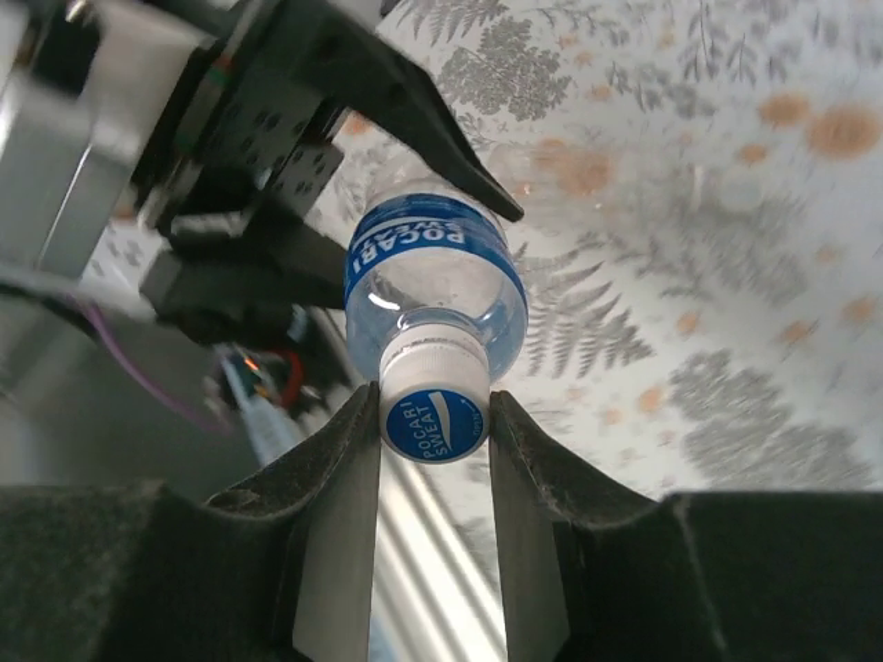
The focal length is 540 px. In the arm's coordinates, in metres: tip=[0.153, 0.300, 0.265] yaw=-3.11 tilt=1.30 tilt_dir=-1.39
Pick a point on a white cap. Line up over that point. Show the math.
White cap: at (433, 364)
Going straight down, the gripper lands at: (437, 398)
Offset right in the image ≈ 0.007 m
Offset up in the image ≈ 0.005 m
Image right, in the arm's axes = (cos(yaw), sin(yaw)) = (cos(-3.11), sin(-3.11)) = (-1.000, -0.032)
Image up, in the arm's axes = (-sin(yaw), cos(yaw)) = (0.032, -1.000)
Move = offset right × image right + offset up × image up = 0.007 × (-1.000, -0.032) + 0.005 × (0.032, -1.000) = (-0.007, -0.005) m
New position = tip + move = (0.153, 0.300) + (-0.007, -0.005) = (0.146, 0.295) m
Length of the move = √((-0.007)² + (-0.005)²) = 0.009 m
Lined up to begin with (within 0.02 m)? 0.009 < 0.02, so yes
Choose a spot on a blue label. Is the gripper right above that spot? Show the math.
Blue label: at (436, 426)
Going straight down, the gripper lands at: (437, 398)
Offset right in the image ≈ 0.018 m
Offset up in the image ≈ -0.016 m
Image right, in the arm's axes = (cos(yaw), sin(yaw)) = (cos(-3.11), sin(-3.11)) = (-1.000, -0.032)
Image up, in the arm's axes = (-sin(yaw), cos(yaw)) = (0.032, -1.000)
Move = offset right × image right + offset up × image up = 0.018 × (-1.000, -0.032) + (-0.016) × (0.032, -1.000) = (-0.019, 0.015) m
New position = tip + move = (0.153, 0.300) + (-0.019, 0.015) = (0.134, 0.315) m
Length of the move = √((-0.019)² + 0.015²) = 0.024 m
Lined up (within 0.02 m)? 0.024 ≥ 0.02, so no
